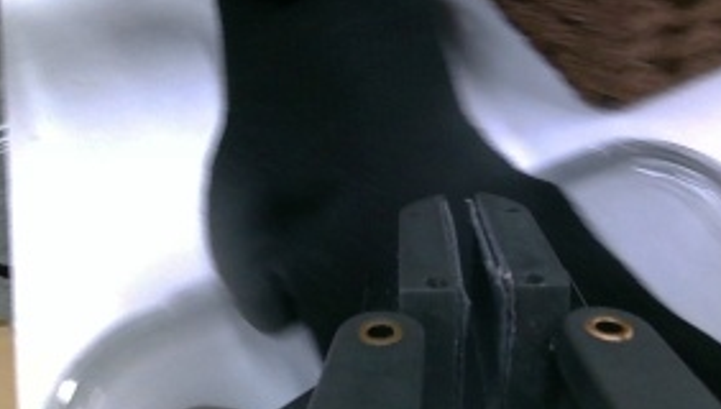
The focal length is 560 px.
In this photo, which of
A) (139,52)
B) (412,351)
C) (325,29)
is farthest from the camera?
(139,52)

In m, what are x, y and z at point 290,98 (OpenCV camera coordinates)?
(-0.021, -0.032, 0.170)

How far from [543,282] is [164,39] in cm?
21.7

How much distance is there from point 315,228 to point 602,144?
97mm

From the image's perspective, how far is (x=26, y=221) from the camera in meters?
0.193

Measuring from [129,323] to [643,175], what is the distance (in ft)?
0.514

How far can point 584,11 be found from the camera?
0.547ft

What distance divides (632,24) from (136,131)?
0.171 metres

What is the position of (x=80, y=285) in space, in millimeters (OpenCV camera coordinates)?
(-84, 24, 174)

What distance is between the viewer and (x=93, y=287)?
0.568 feet

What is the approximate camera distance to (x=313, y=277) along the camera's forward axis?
0.129 metres

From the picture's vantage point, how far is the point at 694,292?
0.463ft

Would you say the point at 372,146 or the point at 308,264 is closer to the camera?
the point at 308,264

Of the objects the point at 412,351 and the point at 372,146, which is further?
the point at 372,146

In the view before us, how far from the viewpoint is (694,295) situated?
14.1 cm

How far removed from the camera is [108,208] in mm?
191

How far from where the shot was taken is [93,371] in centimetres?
15.4

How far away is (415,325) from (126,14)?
241 millimetres

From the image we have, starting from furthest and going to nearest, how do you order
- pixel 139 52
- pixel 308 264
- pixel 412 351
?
pixel 139 52 → pixel 308 264 → pixel 412 351

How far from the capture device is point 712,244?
14.8cm

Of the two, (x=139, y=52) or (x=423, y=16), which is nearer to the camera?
(x=423, y=16)

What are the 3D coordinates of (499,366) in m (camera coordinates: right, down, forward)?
(0.018, 0.021, 0.071)
